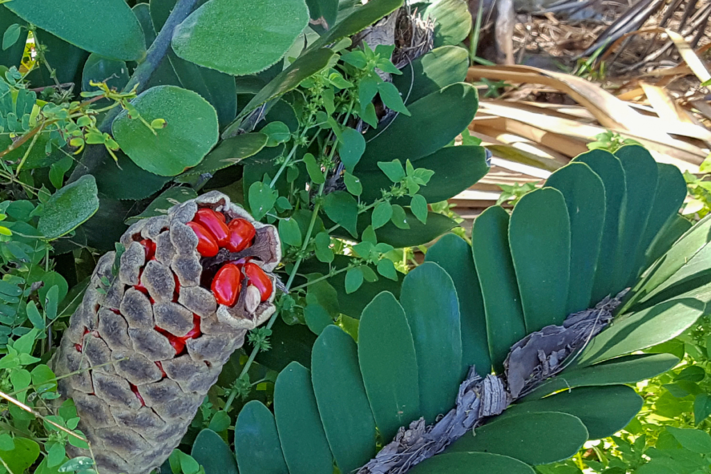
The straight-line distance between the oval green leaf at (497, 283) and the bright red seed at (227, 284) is 170 millimetres.
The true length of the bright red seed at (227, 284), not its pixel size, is 17 millimetres.
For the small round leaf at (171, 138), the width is 46 millimetres.
